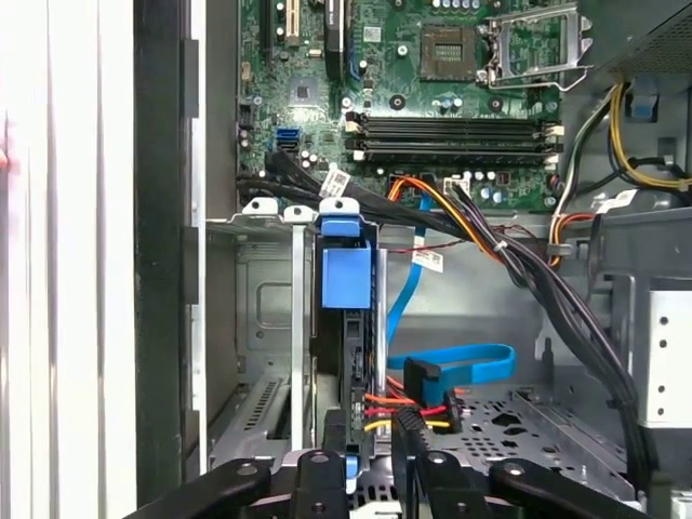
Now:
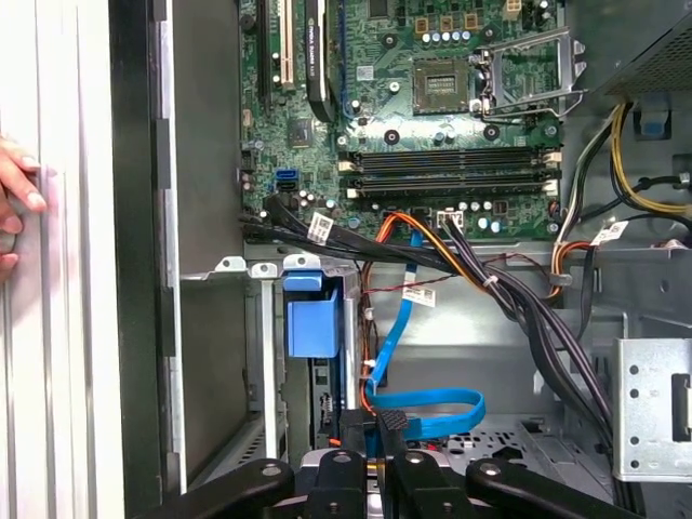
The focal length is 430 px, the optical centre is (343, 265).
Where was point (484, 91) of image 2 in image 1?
[491, 62]
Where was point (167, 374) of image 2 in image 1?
[188, 324]
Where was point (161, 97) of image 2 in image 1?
[190, 17]
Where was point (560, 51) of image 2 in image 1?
[565, 27]
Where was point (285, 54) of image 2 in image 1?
[292, 5]
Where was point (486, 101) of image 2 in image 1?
[491, 72]
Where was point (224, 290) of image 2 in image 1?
[220, 252]
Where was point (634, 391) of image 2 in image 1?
[662, 342]
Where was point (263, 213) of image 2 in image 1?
[262, 173]
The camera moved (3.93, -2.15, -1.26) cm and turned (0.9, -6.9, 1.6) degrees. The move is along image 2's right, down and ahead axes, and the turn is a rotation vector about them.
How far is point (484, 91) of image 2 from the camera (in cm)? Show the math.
In image 1: (491, 62)
Lens distortion: small
Without the rotation = (491, 62) rotated by (-0.9, 6.9, -1.6) degrees = (544, 55)
Shift in x = 544 - 484 = 60 px
Pixels from centre = 544 - 343 = 201 px
Depth = (focal length · move right - pixels from centre · move ahead) / shift = (430 · 3.93 - 201 · (-1.26)) / 60 = (1689.9 - (-253.26)) / 60 = 1943.16 / 60 = 32.4 cm
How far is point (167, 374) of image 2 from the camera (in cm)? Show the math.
In image 1: (188, 324)
Lens distortion: small
Without the rotation = (188, 324) rotated by (-0.9, 6.9, -1.6) degrees = (246, 332)
Shift in x = 246 - 167 = 79 px
Pixels from centre = 246 - 343 = -97 px
Depth = (focal length · move right - pixels from centre · move ahead) / shift = (430 · 3.93 - (-97) · (-1.26)) / 79 = (1689.9 - 122.22) / 79 = 1567.68 / 79 = 19.8 cm
